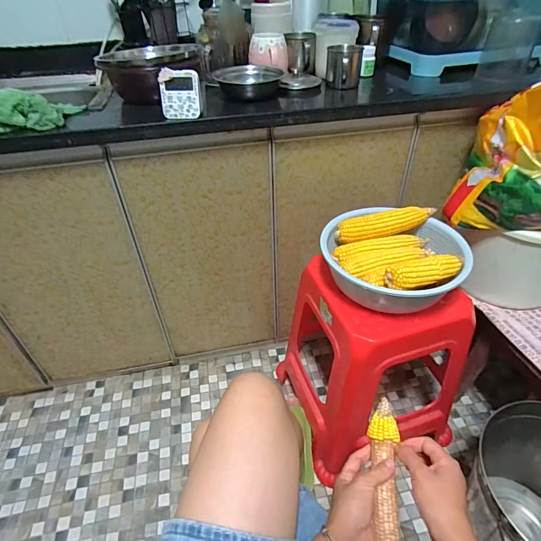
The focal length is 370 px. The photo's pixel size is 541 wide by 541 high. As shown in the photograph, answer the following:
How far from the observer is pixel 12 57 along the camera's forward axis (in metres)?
1.059

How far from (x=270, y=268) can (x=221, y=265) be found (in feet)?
0.450

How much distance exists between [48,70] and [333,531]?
4.371ft

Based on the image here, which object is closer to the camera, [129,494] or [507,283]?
[507,283]

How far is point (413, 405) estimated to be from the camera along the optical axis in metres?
1.100

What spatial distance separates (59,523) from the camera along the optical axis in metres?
0.884

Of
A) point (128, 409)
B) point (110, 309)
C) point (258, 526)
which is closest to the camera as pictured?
point (258, 526)

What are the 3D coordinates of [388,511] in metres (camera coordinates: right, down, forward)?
(0.148, 0.302, 0.461)

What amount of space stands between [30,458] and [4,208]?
0.699m

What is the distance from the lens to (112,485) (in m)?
0.949

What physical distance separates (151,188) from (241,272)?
33.5 cm

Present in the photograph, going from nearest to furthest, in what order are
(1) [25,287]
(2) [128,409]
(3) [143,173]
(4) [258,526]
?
1. (4) [258,526]
2. (3) [143,173]
3. (1) [25,287]
4. (2) [128,409]

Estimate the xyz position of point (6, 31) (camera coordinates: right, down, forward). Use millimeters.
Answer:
(-723, -654, 1006)

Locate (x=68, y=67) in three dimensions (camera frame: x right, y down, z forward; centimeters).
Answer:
(-60.2, -60.5, 109.8)

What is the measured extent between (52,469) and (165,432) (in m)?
0.302

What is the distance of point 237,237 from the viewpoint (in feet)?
3.085

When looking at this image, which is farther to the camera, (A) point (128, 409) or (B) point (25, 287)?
(A) point (128, 409)

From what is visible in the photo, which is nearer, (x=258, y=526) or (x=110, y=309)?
(x=258, y=526)

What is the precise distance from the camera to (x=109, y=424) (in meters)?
1.073

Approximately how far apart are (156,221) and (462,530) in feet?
2.517

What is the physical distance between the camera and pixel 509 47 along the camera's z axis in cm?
85.5

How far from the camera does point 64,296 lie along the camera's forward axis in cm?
94.0

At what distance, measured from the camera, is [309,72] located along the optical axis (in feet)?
3.052
